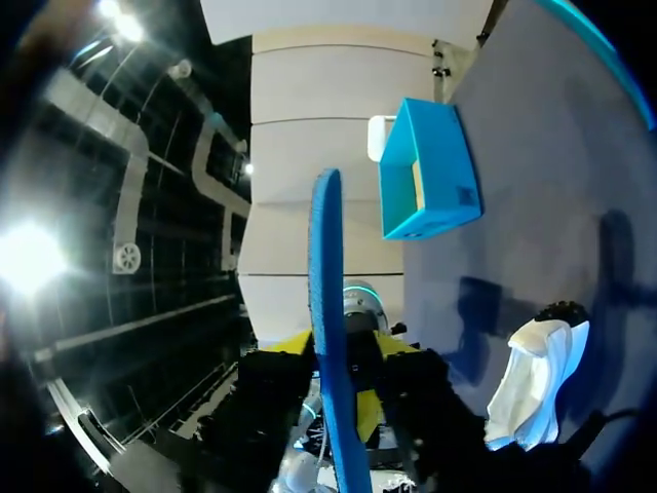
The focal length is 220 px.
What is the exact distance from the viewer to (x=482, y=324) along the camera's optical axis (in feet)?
1.223

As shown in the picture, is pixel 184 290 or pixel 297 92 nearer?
pixel 297 92

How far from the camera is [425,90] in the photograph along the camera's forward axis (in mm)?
1550

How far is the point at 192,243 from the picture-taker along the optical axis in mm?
3818

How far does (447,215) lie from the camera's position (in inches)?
15.84

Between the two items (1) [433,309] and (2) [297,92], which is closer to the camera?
(1) [433,309]

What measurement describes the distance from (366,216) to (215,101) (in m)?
4.933

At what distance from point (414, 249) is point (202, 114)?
531.4cm

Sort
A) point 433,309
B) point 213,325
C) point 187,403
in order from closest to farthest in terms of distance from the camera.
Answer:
point 433,309, point 187,403, point 213,325

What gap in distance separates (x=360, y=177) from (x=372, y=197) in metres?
0.221

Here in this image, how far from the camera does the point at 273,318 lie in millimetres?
1861

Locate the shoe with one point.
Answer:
(533, 385)

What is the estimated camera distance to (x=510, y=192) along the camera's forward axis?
0.288 metres

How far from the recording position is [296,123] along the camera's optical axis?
5.653ft

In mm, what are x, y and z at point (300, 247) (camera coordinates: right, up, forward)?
(-354, 46, 1770)

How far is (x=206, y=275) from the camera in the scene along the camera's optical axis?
14.003 feet

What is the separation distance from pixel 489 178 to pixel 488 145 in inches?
2.76

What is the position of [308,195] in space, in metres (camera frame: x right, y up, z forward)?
(-0.323, 0.533, 1.961)
